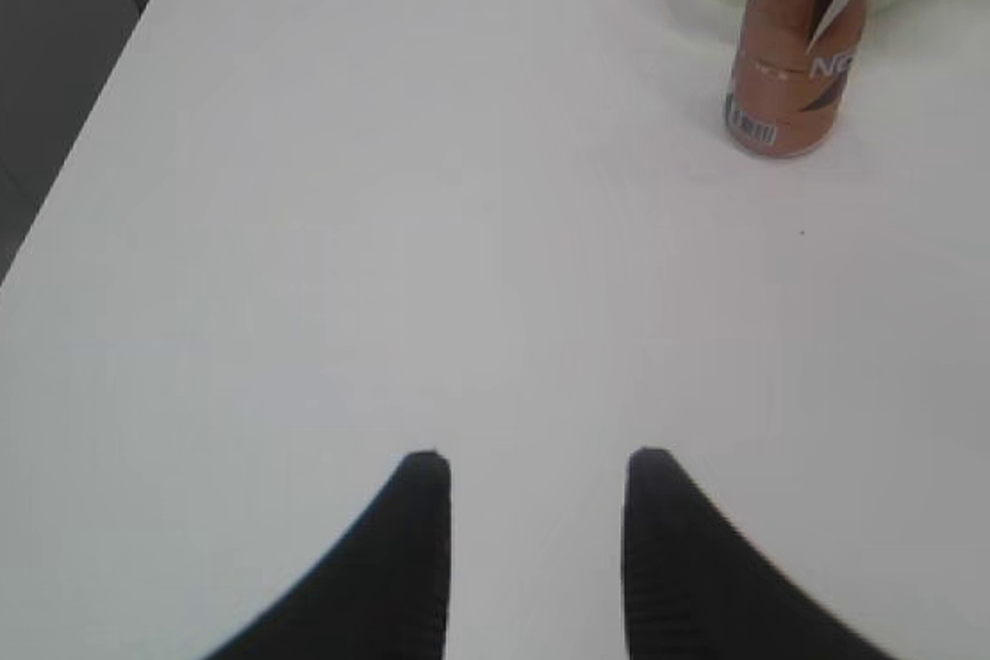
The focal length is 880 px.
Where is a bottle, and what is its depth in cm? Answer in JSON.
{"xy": [807, 13], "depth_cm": 41.1}
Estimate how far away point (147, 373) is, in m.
0.419
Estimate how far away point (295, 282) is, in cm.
44.6
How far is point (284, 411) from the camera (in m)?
0.404
